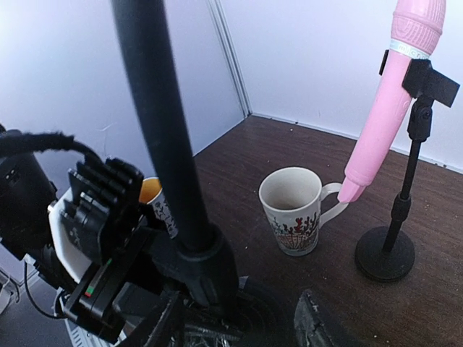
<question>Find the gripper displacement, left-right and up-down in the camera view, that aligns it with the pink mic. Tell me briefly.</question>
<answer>Shift 0.136 meters right and 0.144 meters up.</answer>
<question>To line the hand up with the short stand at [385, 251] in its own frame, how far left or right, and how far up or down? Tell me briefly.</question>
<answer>You'd move 0.246 meters right and 0.169 meters down.</answer>
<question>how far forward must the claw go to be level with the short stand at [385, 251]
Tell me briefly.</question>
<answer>Still 0.197 meters.</answer>
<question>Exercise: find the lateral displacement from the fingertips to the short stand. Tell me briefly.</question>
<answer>About 0.246 meters right, I think.</answer>
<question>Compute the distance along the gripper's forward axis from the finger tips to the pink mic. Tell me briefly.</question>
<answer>0.097 meters ahead.</answer>
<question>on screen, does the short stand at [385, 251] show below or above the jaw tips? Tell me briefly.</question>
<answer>The short stand at [385, 251] appears above the jaw tips in the 2D image.</answer>
